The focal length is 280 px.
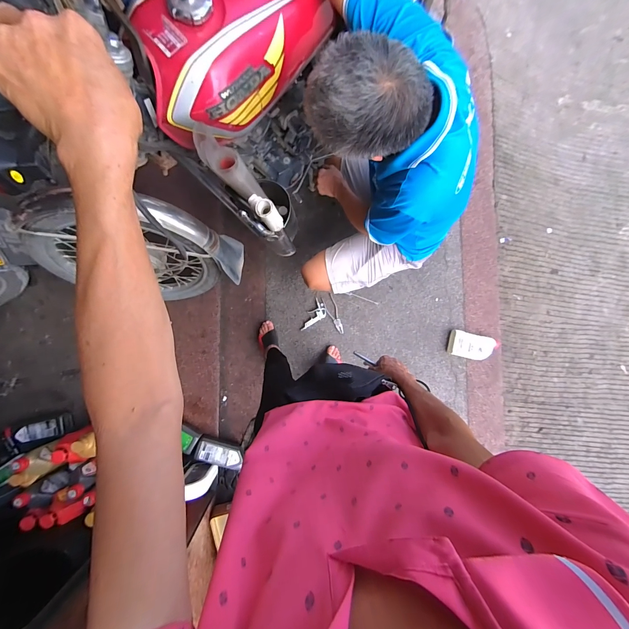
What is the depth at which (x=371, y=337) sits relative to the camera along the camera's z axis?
1361mm

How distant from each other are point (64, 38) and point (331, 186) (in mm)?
932

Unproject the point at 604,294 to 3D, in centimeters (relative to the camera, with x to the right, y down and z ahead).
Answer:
(169.4, -11.5, 165.9)

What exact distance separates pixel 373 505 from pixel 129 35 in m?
0.778

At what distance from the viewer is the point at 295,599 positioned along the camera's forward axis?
0.202 metres

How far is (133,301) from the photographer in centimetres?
22.3

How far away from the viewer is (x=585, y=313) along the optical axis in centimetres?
163.3

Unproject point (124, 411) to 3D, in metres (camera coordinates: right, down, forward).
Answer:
(-0.148, 0.075, 0.222)

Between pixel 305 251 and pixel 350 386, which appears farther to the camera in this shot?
pixel 305 251

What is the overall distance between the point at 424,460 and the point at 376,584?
4.54 inches

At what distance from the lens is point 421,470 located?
0.892ft

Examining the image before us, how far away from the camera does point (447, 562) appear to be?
0.561ft

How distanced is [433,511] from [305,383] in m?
0.315

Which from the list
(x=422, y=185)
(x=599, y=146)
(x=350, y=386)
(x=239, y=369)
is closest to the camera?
(x=350, y=386)

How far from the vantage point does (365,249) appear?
1.047 metres

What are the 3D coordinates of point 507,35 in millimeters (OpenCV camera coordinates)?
(1066, -1541, 1571)

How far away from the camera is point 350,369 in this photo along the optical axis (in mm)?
539

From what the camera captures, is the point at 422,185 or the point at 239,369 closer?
the point at 422,185

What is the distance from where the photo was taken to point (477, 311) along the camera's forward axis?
4.695ft

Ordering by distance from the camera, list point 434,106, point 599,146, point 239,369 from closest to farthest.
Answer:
point 434,106
point 239,369
point 599,146

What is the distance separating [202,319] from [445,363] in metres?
1.175

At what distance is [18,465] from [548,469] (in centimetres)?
153.9

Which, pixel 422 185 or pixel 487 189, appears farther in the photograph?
pixel 487 189
